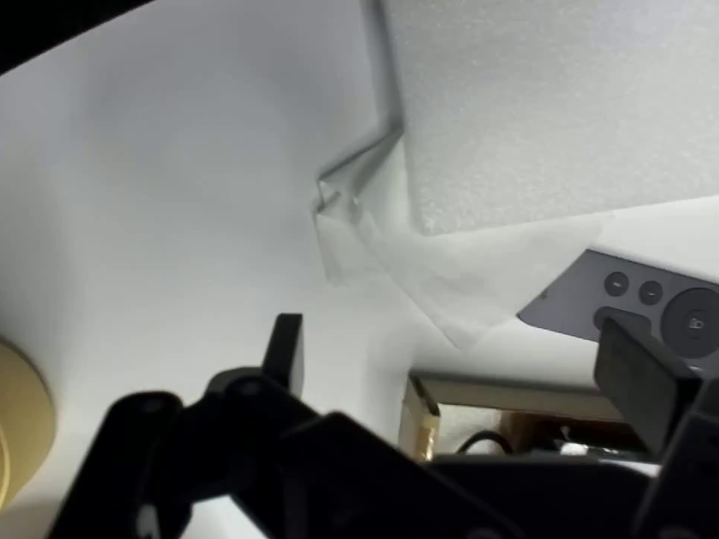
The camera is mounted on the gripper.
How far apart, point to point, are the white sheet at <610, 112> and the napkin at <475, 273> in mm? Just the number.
108
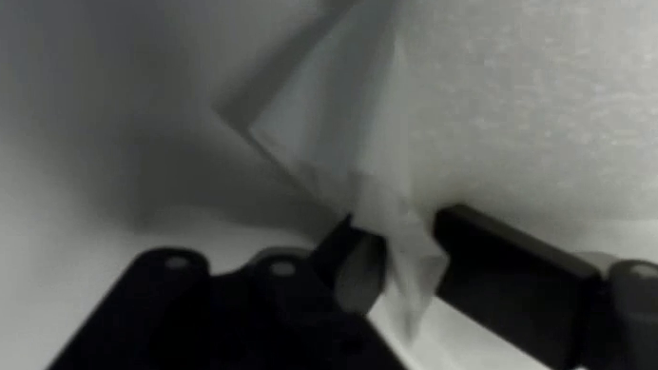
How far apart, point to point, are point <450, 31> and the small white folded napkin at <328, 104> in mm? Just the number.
29
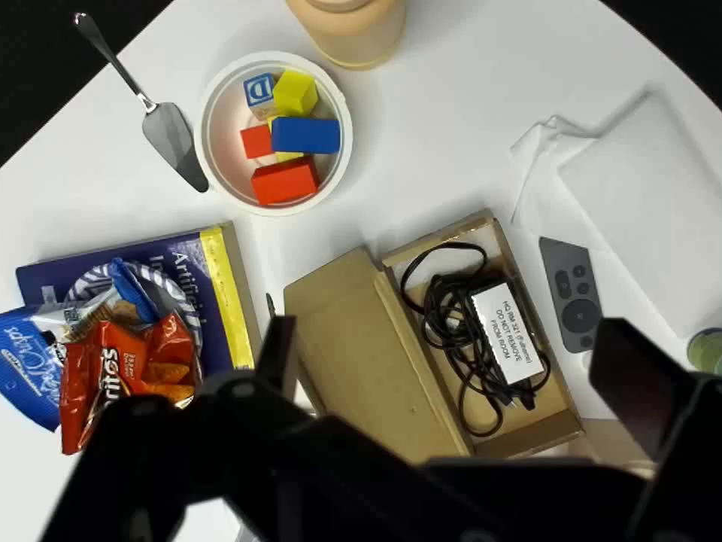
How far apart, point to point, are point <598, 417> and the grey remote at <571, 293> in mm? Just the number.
152
